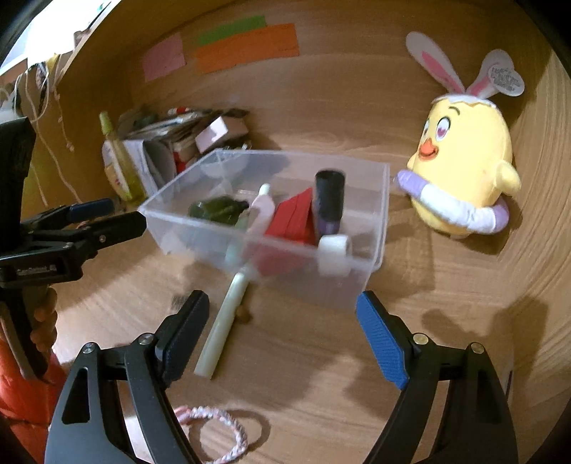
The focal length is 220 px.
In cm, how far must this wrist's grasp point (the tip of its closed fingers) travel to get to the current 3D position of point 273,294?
8.5

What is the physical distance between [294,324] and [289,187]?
0.640 ft

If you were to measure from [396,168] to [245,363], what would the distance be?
360 mm

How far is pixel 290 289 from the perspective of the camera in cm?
20.1

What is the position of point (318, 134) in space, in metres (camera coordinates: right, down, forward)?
(0.064, -0.177, 0.349)

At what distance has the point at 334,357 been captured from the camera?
15.7 cm

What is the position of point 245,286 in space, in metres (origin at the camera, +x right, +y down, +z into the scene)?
(-0.036, 0.049, 0.214)

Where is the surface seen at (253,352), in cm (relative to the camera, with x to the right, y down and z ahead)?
(-2.4, 9.9, 16.9)

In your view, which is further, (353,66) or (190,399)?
(353,66)

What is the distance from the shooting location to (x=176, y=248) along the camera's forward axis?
25.7 cm

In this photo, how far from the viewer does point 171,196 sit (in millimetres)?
260

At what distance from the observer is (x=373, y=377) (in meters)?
0.14

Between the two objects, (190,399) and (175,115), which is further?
(175,115)

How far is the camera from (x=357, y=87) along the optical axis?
0.27 meters

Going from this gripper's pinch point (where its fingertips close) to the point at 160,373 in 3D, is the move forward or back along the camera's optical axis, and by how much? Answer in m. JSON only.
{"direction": "back", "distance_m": 0.073}

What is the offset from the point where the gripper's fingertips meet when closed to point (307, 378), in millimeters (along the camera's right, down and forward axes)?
(19, 75, 17)

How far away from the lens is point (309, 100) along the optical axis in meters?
0.31

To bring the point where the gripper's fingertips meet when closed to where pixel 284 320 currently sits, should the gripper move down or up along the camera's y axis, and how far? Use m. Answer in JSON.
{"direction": "down", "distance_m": 0.039}

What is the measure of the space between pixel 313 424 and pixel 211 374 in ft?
0.30

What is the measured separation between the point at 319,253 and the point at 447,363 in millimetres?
104

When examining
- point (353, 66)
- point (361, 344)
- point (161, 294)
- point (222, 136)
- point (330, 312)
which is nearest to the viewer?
point (361, 344)

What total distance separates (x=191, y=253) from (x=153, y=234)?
63 millimetres

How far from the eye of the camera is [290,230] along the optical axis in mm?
221

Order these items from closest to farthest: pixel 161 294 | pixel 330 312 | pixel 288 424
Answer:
pixel 288 424
pixel 330 312
pixel 161 294

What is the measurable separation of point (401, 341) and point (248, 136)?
42.3 cm

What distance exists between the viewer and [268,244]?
0.16 meters

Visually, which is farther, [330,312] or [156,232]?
[156,232]
